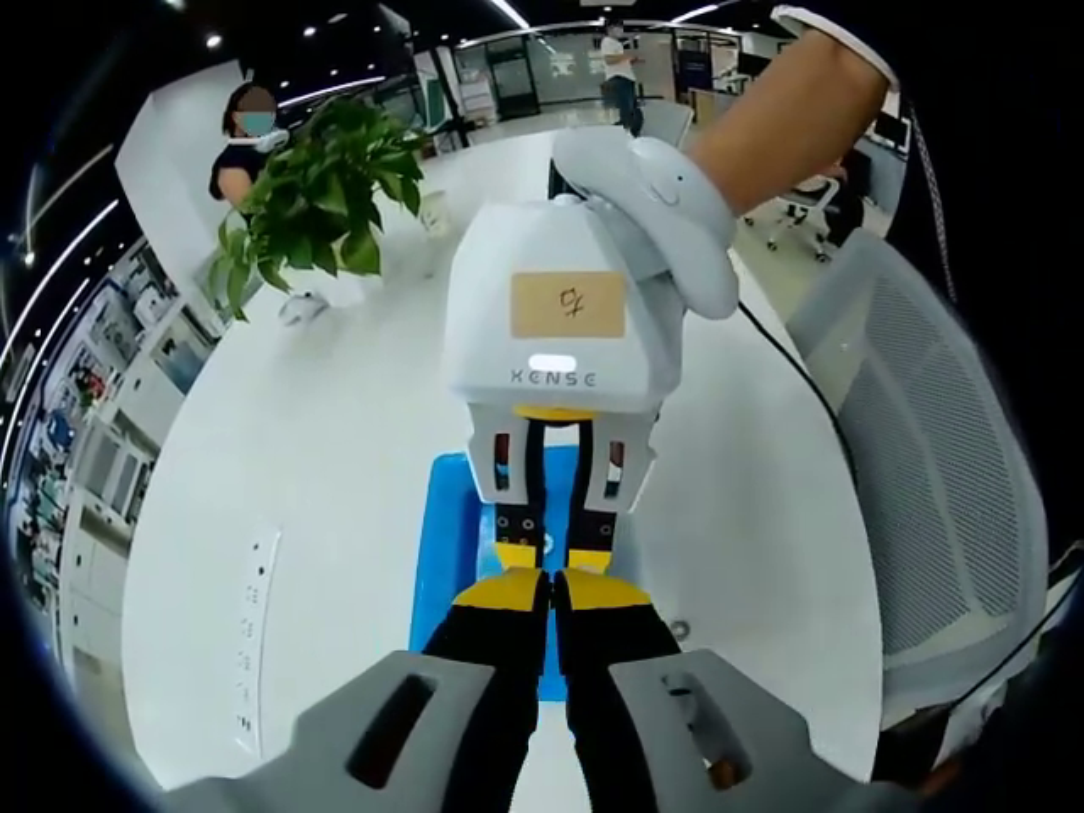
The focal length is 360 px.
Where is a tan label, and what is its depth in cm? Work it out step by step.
Location: (573, 304)
Opposite edges: (512, 304), (624, 304)
Apparent span = 624 − 512 = 112 px
Actual span ≈ 2.6 cm
Depth = focal length × actual span ÷ apparent span = 360 × 2.6 ÷ 112 = 8.4 cm
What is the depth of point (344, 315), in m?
0.518
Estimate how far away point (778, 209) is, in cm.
188.7
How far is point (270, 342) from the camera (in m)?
0.539
